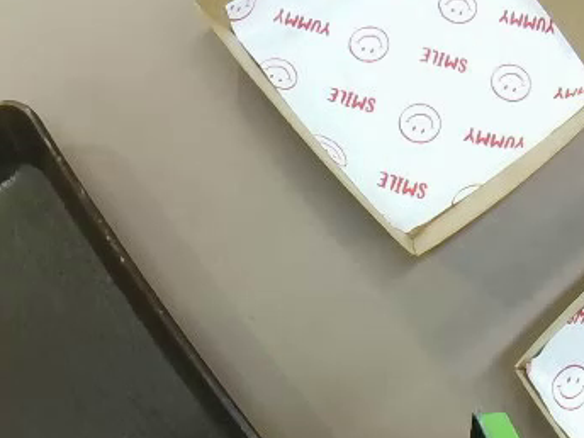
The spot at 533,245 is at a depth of 237 mm.
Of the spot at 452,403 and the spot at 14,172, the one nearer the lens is the spot at 452,403.
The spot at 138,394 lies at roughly 242 mm from the camera.
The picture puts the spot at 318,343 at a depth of 241 mm.
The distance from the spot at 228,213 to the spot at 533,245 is 127 mm.
